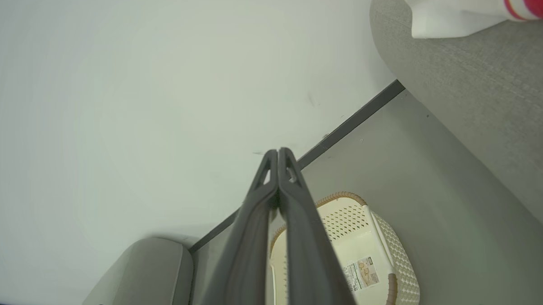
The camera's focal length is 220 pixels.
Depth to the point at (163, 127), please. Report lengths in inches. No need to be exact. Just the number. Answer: 27
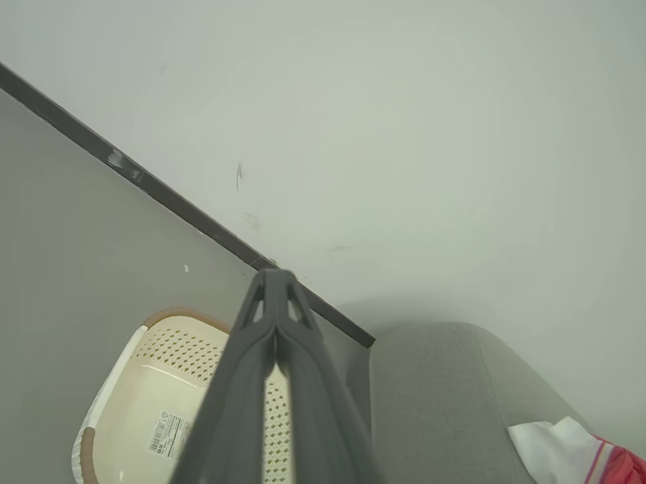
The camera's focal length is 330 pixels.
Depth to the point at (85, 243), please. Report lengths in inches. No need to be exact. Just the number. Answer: 19
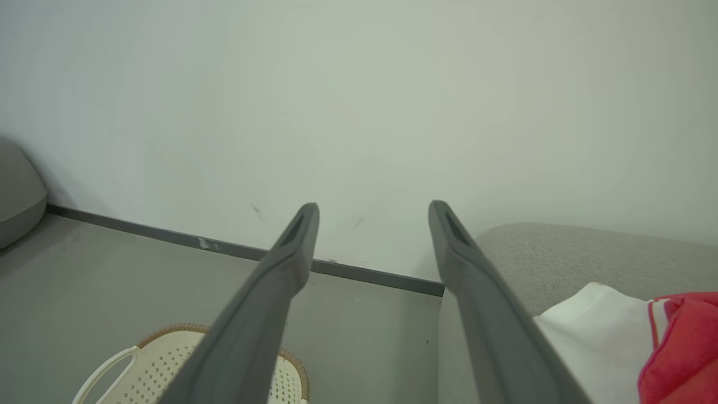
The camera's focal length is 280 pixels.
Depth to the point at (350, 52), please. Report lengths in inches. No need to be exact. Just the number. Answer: 17
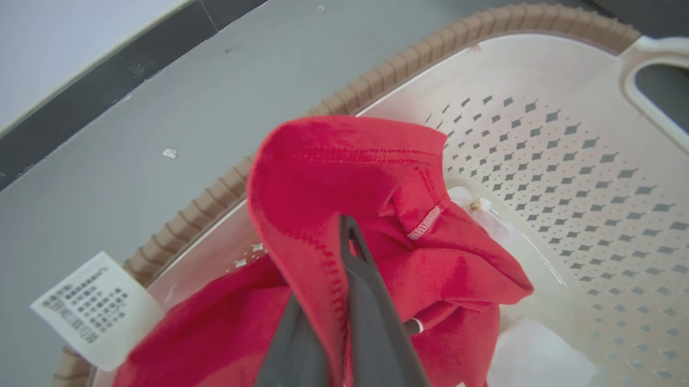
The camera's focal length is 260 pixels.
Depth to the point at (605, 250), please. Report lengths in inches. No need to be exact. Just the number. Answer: 6
